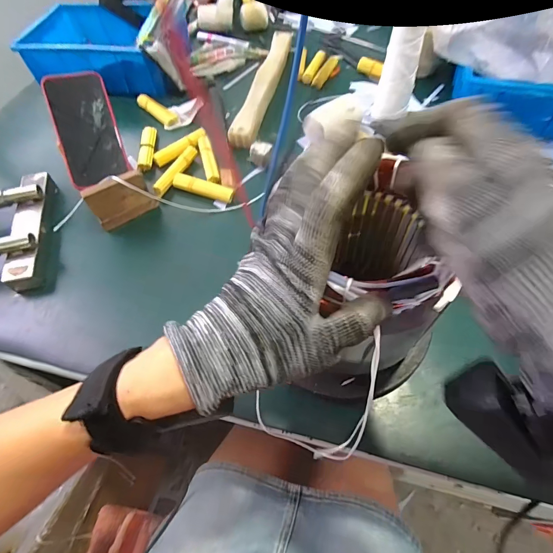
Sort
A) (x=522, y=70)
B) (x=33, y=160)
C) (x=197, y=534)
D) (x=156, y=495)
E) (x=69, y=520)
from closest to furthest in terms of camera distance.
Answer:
(x=197, y=534) → (x=522, y=70) → (x=69, y=520) → (x=33, y=160) → (x=156, y=495)

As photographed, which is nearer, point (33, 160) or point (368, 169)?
point (368, 169)

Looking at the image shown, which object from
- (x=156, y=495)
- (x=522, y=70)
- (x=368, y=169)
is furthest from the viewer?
(x=156, y=495)

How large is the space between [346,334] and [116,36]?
0.911 metres

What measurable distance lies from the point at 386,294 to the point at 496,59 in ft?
1.677

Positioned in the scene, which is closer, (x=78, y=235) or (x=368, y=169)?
(x=368, y=169)

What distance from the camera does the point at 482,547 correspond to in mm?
809

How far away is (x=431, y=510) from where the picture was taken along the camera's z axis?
881mm

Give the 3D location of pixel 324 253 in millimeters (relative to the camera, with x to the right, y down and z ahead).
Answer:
(25, -12, 180)

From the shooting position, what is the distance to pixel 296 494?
472mm

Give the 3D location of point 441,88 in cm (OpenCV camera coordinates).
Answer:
(29.5, -33.7, 60.7)

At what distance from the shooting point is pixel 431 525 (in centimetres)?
86.4

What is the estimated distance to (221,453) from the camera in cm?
54.6

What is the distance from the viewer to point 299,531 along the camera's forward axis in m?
0.418

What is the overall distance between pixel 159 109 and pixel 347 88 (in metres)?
0.353

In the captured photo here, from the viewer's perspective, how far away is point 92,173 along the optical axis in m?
0.485

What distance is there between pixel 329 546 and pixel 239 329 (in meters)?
0.385

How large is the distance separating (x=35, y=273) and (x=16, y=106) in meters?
0.435

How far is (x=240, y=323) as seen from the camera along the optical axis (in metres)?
0.179

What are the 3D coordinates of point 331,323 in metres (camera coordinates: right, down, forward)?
(0.030, 0.026, 0.188)

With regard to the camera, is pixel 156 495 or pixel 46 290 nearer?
pixel 46 290

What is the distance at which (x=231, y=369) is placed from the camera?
6.85 inches

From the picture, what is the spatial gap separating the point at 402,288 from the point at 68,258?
0.459m
